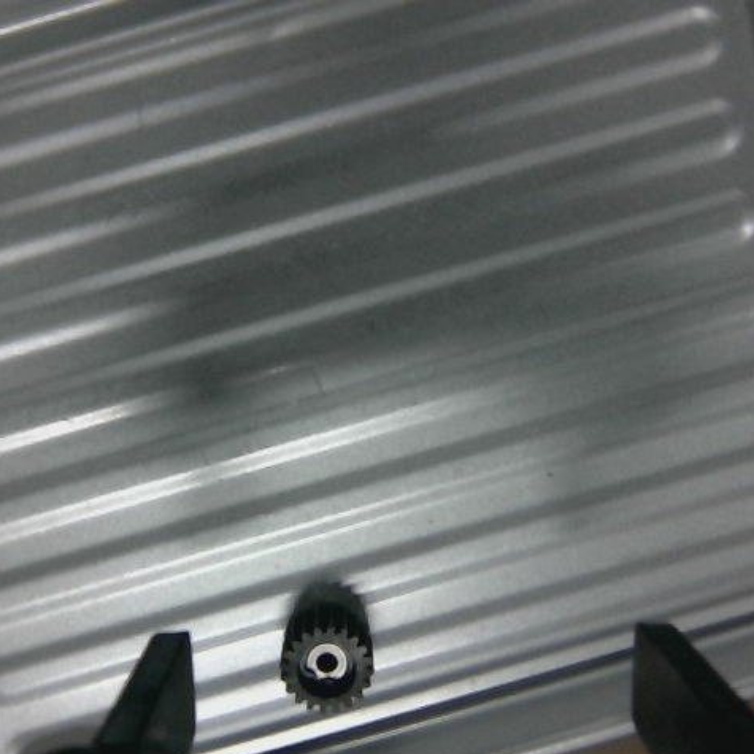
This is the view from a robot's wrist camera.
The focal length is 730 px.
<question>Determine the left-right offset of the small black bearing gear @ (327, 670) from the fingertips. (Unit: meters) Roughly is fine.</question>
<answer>About 0.02 m left.</answer>
